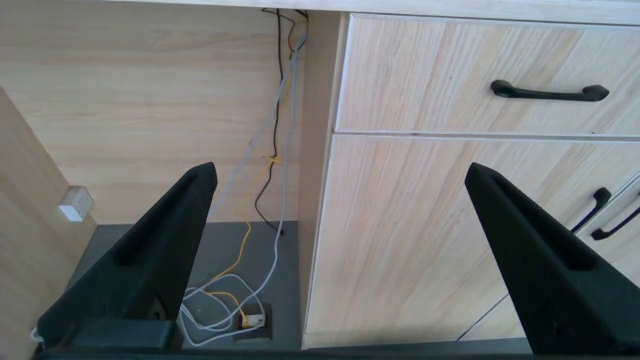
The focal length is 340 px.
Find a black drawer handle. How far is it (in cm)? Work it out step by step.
Location: (549, 92)
Endpoints: (490, 88), (608, 94)
Size in pixels = √((608 − 490)² + (94 − 88)²) = 118 px
Real size ≈ 12.2 cm
Distance = focal length × real size / size in pixels = 340 × 12.2 / 118 = 35.2 cm
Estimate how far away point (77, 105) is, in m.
0.888
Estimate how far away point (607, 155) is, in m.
0.410
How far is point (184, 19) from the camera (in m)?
0.741
